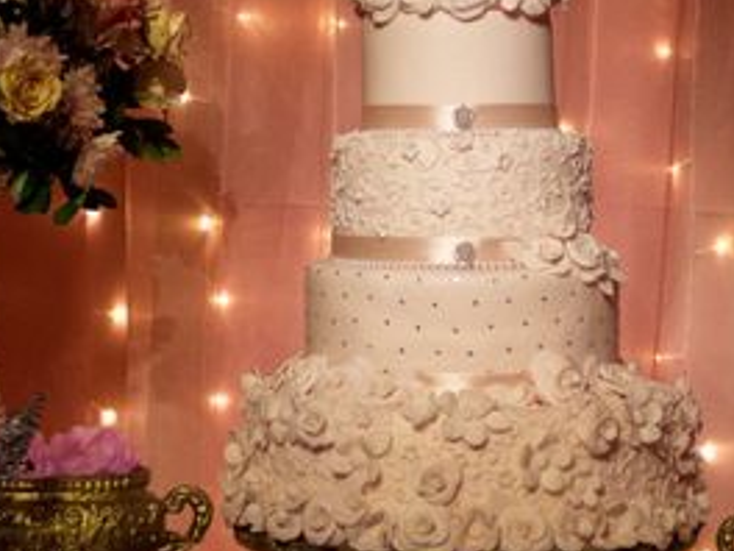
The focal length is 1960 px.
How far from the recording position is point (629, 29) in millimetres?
2557

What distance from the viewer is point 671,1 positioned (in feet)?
8.41

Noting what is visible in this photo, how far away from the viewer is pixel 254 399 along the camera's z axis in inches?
80.8

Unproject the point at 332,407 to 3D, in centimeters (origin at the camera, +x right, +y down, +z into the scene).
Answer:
(-3, 13, 195)

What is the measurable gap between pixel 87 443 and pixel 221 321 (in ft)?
1.79

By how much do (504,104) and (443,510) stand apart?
0.43 meters

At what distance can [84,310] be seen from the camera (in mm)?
2594

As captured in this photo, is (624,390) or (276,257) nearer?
(624,390)

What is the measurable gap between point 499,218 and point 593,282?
0.12m

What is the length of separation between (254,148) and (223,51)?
131 millimetres

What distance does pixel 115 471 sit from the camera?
204 cm

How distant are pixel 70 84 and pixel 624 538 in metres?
0.74

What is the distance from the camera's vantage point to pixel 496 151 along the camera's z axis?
6.54ft

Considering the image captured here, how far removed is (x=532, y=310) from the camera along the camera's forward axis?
6.49 feet

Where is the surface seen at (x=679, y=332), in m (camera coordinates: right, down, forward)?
(0.41, 0.07, 2.56)

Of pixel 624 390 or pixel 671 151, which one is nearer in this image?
pixel 624 390

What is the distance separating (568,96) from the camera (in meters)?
2.55

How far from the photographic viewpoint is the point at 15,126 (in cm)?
206

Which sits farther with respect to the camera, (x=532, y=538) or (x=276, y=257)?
(x=276, y=257)

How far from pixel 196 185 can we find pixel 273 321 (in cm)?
20

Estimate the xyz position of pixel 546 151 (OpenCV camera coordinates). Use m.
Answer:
(0.19, -0.13, 2.02)
